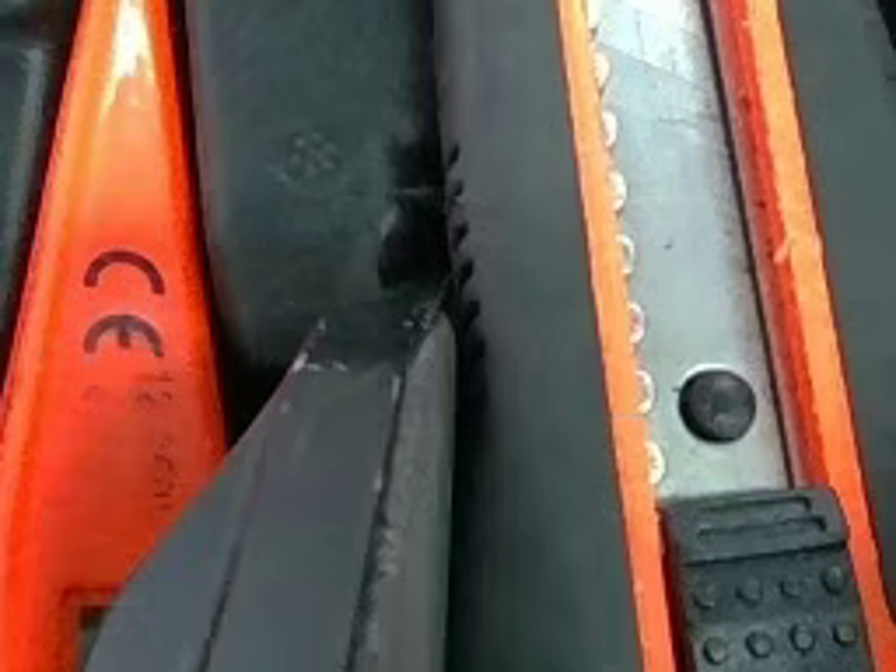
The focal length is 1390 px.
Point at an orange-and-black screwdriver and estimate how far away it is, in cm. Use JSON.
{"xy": [106, 421], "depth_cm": 9.5}
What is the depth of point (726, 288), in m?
0.101
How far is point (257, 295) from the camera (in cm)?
10.1
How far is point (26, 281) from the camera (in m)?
0.100
